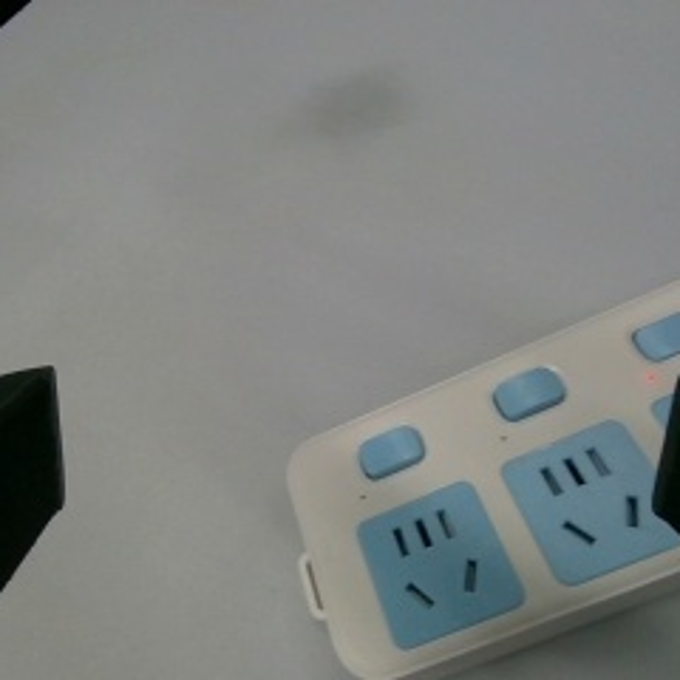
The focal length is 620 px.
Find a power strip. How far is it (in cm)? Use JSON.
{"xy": [488, 536], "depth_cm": 15.5}
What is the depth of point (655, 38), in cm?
26.7
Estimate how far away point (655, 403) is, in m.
0.159
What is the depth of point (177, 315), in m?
0.277
